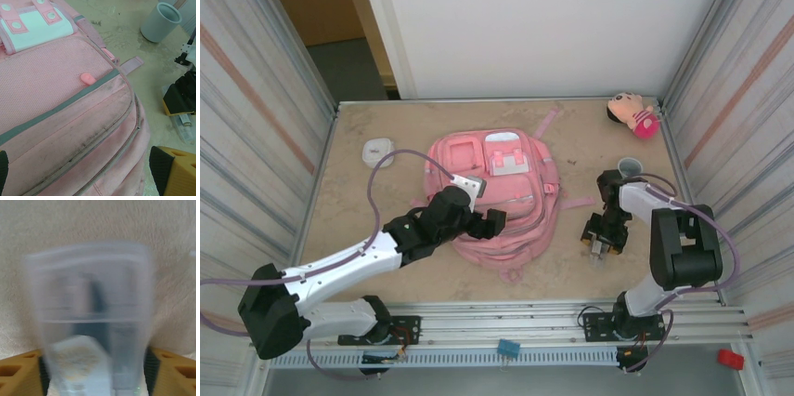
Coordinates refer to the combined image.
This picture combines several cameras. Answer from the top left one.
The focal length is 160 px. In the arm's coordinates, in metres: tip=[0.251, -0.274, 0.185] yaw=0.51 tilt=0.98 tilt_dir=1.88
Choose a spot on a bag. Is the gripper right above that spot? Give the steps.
Bag: pixel (49, 102)
Spot straight below the gripper: (56, 165)
Offset right in the image ≈ -0.012 m
Offset up in the image ≈ 0.069 m
Image right, in the arm's axes = (cos(yaw), sin(yaw)) = (cos(0.51), sin(0.51)) = (0.873, 0.488)
Image up, in the arm's axes = (-sin(yaw), cos(yaw)) = (-0.488, 0.873)
Move = offset right × image right + offset up × image up = -0.012 × (0.873, 0.488) + 0.069 × (-0.488, 0.873) = (-0.044, 0.054) m
Target = tip + move = (0.251, -0.274) + (-0.044, 0.054) = (0.207, -0.220) m
Distance to move = √((-0.044)² + 0.054²) = 0.070 m
Lined up (within 0.02 m)? 0.070 ≥ 0.02, so no
